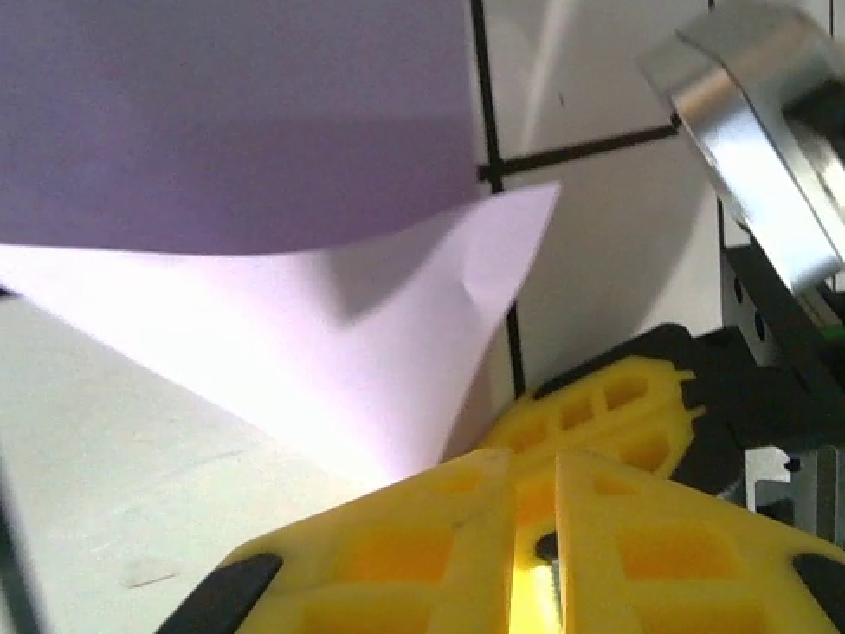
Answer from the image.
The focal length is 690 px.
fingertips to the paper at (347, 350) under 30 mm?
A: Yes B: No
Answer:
B
